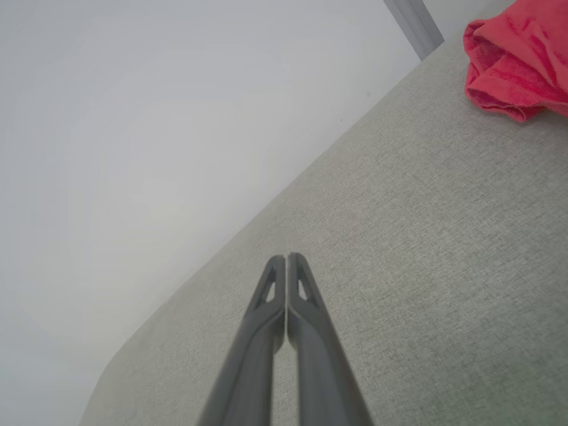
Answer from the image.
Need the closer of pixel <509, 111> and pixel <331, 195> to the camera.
Pixel <509, 111>.
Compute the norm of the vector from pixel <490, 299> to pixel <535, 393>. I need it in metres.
About 0.045 m.
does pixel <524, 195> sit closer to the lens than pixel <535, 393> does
No.
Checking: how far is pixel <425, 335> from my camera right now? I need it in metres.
About 0.167 m.
